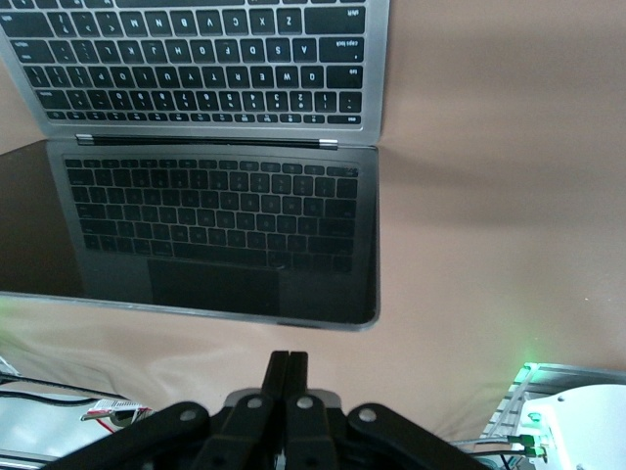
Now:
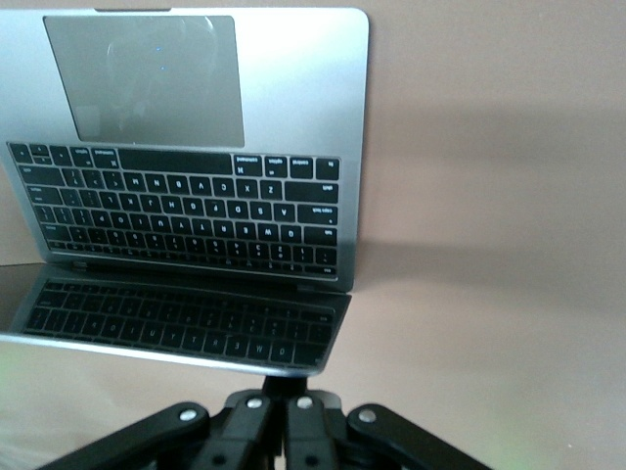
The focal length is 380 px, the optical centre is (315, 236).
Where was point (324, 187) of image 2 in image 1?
[349, 12]
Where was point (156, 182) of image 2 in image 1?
[159, 22]
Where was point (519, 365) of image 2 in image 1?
[547, 218]
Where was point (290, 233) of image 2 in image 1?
[311, 76]
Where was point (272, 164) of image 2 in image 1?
out of view
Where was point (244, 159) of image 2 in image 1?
out of view
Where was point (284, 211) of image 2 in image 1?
[304, 49]
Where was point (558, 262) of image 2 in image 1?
[603, 92]
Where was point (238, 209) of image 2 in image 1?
[252, 49]
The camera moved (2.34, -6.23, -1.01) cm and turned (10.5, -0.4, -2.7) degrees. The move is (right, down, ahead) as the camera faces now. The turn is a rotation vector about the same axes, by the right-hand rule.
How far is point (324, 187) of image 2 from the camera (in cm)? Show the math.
In image 1: (349, 12)
Lens distortion: small
Corrected for the turn = (349, 12) rotated by (-10.5, 0.4, 2.7) degrees = (357, 99)
Parallax in y = 99 - 187 = -88 px
Pixels from centre = 99 - 236 = -137 px
Depth = (focal length * move down - pixels from centre * move ahead) / parallax = (380 * (-6.23) - (-137) * (-1.01)) / (-88) = (-2367.4 - 138.37) / (-88) = -2505.77 / (-88) = 28.5 cm
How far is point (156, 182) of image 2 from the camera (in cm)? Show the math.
In image 1: (159, 22)
Lens distortion: small
Corrected for the turn = (159, 22) rotated by (-10.5, 0.4, 2.7) degrees = (182, 100)
Parallax in y = 100 - 182 = -82 px
Pixels from centre = 100 - 236 = -136 px
Depth = (focal length * move down - pixels from centre * move ahead) / parallax = (380 * (-6.23) - (-136) * (-1.01)) / (-82) = (-2367.4 - 137.36) / (-82) = -2504.76 / (-82) = 30.5 cm
